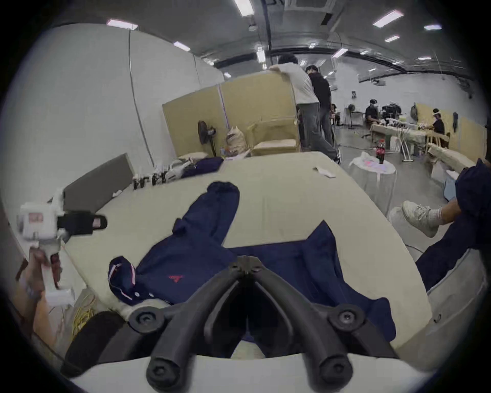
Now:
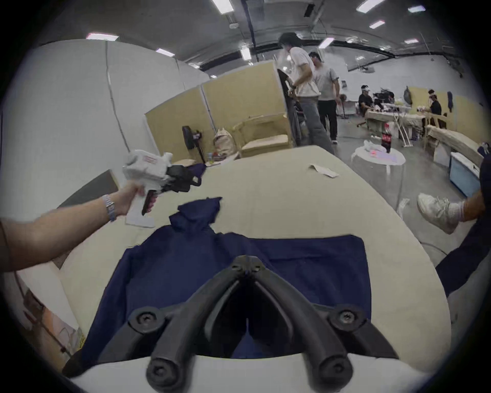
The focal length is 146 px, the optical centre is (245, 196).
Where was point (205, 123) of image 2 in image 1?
[220, 120]
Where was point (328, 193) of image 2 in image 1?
[326, 188]
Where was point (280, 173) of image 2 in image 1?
[290, 171]
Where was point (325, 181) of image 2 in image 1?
[324, 179]
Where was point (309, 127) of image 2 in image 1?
[315, 135]
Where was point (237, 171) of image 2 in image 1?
[253, 166]
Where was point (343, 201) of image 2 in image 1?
[336, 193]
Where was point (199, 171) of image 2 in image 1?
[218, 163]
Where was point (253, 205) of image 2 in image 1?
[269, 191]
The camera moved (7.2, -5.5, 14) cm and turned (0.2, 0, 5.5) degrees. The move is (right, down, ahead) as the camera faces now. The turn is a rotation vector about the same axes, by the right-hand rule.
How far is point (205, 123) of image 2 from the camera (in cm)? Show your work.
In image 1: (220, 120)
Lens distortion: too large to triangulate
Depth ≈ 179.3 cm
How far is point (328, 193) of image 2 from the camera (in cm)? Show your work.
In image 1: (326, 188)
Lens distortion: too large to triangulate
Depth ≈ 39.4 cm
